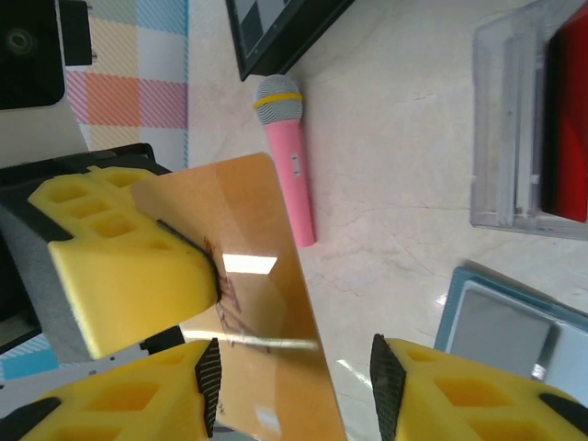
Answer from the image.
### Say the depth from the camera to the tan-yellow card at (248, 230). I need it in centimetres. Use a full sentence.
From where the picture was taken, the tan-yellow card at (248, 230) is about 8.4 centimetres away.

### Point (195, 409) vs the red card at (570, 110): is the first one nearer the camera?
Yes.

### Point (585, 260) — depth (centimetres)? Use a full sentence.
Relative to the camera, point (585, 260) sits at a depth of 19.2 centimetres.

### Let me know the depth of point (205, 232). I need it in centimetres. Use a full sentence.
Along the camera's viewing axis, point (205, 232) is 9.2 centimetres out.

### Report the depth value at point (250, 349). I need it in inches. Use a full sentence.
Relative to the camera, point (250, 349) sits at a depth of 3.8 inches.

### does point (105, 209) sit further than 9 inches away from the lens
No.

